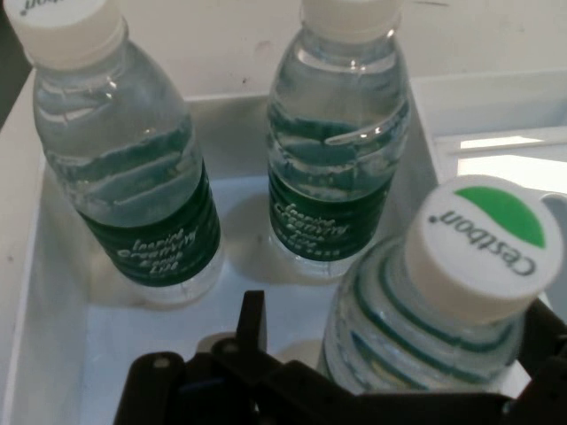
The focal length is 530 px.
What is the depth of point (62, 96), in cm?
17.4
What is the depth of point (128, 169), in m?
0.20
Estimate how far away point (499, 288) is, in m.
0.11
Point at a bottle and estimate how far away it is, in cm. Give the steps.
Location: (115, 127)
Opposite edges: (49, 164), (191, 123)
Apparent size = √((191 − 49)² + (164 − 123)²) = 148 px
Physical size ≈ 5.5 cm
Distance = focal length × physical size ÷ apparent size = 530 × 5.5 ÷ 148 = 19.7 cm
